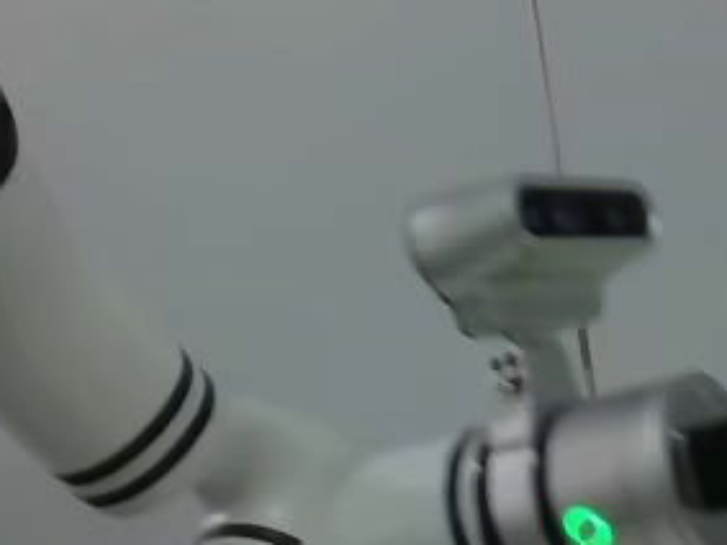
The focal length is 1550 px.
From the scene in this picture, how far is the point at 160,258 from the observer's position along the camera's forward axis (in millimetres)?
873

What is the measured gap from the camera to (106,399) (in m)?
0.548

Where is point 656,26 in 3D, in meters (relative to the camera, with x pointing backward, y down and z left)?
(-0.849, -0.136, -0.161)

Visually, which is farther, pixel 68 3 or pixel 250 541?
pixel 68 3

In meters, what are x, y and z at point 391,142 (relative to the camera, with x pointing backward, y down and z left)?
(-0.861, -0.072, -0.016)

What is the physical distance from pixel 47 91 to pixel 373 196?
184 mm

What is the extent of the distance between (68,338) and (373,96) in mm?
358

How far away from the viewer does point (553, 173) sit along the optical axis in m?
0.858

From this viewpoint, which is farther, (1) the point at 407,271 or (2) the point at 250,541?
(1) the point at 407,271

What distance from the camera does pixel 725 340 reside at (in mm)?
859

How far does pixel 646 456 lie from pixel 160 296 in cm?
42.9

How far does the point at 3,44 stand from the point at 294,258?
19.2 centimetres

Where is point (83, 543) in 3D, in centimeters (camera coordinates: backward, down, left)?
(-87.1, 14.8, 15.2)

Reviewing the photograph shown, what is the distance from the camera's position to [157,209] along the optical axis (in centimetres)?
87.1

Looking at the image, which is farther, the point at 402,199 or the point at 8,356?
the point at 402,199

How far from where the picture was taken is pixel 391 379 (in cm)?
87.0

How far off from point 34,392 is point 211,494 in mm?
80

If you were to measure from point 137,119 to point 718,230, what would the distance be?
1.069 ft

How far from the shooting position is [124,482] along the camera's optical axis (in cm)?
56.3

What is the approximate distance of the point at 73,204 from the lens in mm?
874

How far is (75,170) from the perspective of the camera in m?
0.872
